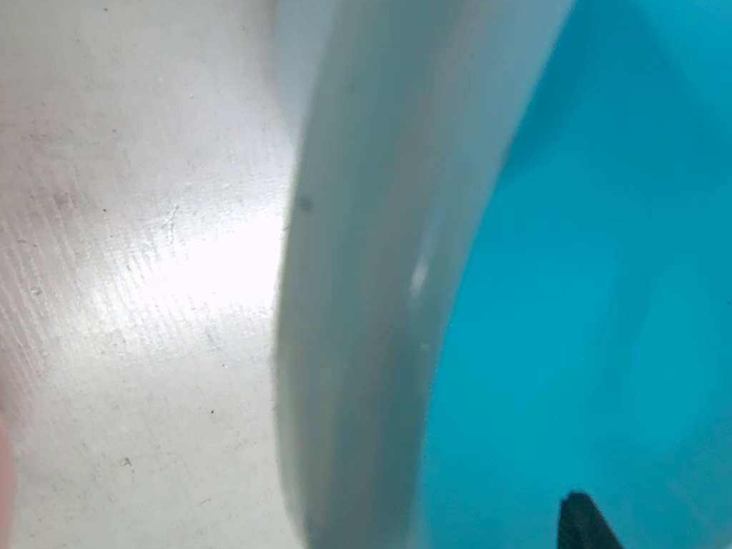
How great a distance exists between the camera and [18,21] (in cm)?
17.2

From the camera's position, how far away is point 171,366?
0.255 m

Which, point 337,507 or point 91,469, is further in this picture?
point 91,469

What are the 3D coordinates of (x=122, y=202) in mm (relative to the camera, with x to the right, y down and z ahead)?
(-91, -27, 209)

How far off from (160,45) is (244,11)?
1.21 inches

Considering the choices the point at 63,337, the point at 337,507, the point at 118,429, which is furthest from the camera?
the point at 118,429

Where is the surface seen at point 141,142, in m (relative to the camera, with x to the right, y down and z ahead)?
(-0.081, -0.047, 0.199)

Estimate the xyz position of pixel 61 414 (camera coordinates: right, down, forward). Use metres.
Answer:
(-0.131, 0.057, 0.250)

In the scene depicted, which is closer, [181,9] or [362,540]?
[362,540]

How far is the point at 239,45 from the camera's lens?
0.191 m

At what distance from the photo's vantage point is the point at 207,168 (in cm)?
21.1

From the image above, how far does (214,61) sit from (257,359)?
14.0 cm

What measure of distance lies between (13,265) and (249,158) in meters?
0.091

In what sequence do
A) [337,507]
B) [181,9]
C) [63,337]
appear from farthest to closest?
[63,337], [181,9], [337,507]

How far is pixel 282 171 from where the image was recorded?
0.221 meters

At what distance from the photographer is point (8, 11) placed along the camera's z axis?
170mm

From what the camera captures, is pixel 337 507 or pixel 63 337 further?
pixel 63 337

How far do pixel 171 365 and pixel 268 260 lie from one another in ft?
0.218

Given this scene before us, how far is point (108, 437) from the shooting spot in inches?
10.44

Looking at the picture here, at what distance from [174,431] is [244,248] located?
0.341 feet

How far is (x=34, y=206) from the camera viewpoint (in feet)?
0.663

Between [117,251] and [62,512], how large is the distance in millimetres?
141

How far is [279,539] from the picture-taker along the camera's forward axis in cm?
35.4
